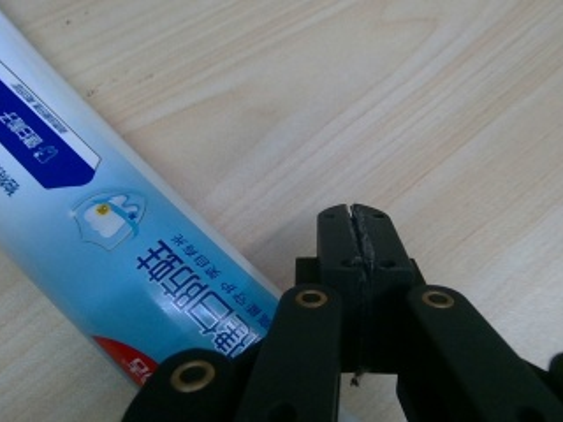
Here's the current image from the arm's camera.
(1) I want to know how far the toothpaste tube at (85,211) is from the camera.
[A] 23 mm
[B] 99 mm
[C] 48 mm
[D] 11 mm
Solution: [B]
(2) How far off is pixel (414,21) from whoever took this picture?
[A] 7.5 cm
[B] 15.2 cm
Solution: [B]
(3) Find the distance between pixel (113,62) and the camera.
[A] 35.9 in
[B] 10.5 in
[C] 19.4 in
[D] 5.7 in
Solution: [D]
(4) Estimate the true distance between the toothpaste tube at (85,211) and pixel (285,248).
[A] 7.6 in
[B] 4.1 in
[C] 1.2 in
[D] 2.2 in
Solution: [D]
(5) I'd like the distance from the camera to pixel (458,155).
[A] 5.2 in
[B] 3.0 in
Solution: [A]
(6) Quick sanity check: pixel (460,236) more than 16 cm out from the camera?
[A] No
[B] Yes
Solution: [A]
